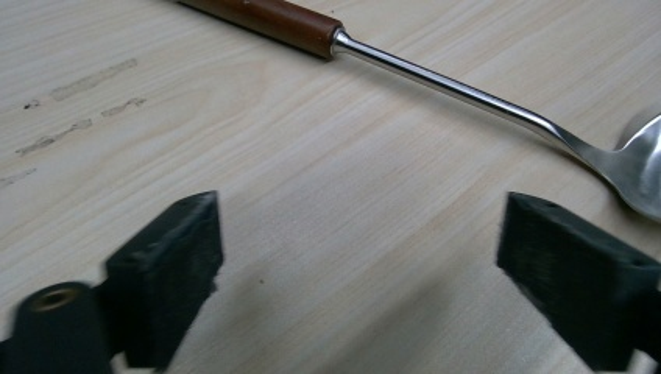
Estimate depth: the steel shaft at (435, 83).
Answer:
Around 153 millimetres.
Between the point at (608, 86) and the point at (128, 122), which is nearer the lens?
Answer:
The point at (128, 122) is closest.
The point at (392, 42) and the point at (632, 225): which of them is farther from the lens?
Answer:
The point at (392, 42) is further.
